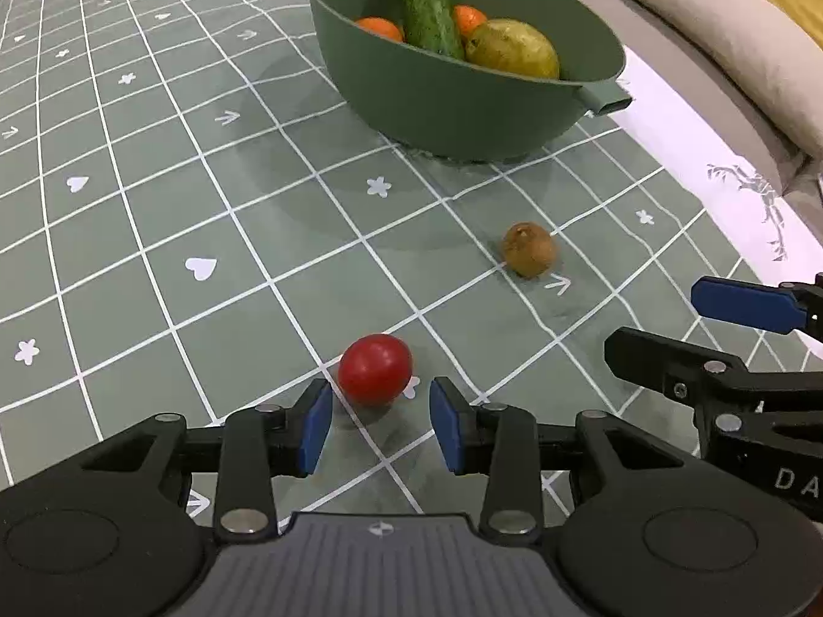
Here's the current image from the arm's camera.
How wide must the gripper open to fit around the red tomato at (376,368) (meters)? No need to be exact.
Roughly 0.03 meters
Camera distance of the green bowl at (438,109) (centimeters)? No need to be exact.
Roughly 21 centimeters
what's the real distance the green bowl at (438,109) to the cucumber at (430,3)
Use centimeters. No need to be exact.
Roughly 11 centimeters
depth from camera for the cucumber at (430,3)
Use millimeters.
Roughly 257 millimeters
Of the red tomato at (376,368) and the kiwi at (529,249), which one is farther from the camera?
The kiwi
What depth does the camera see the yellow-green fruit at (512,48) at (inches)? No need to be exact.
Roughly 10 inches
